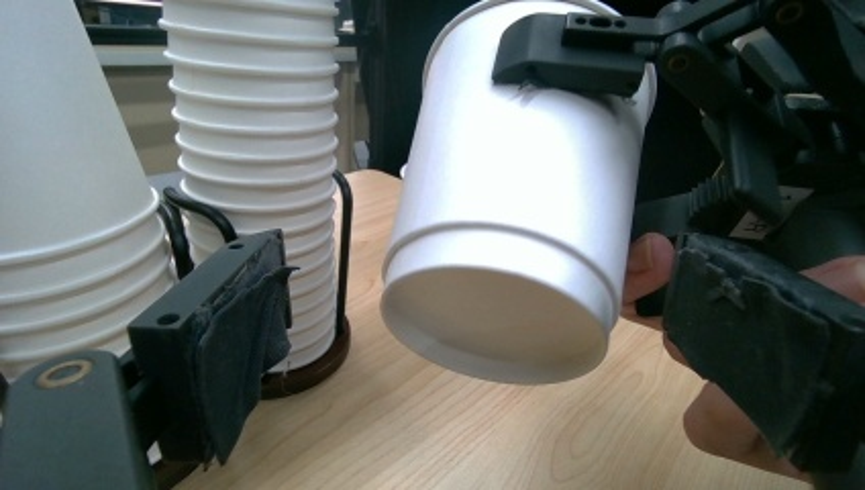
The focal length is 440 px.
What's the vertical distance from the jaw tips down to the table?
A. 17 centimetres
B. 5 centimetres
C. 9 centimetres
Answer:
A
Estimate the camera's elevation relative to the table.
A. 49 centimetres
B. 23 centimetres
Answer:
B
